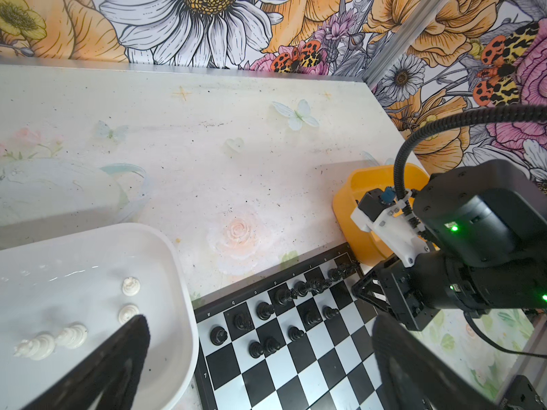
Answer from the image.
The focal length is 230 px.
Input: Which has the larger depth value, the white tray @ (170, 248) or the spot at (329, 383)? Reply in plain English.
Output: The spot at (329, 383).
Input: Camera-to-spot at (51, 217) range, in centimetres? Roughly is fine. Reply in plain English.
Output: I'd estimate 26 cm.
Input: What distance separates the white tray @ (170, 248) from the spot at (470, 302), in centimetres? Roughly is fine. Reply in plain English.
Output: About 30 cm.
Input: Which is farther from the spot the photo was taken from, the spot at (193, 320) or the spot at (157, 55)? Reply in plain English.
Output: Probably the spot at (157, 55).
